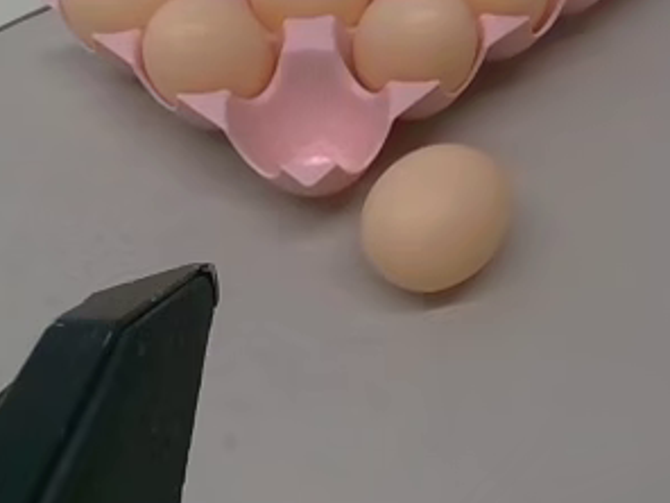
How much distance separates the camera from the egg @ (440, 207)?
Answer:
23.5 cm
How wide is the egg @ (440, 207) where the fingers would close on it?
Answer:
4.5 cm
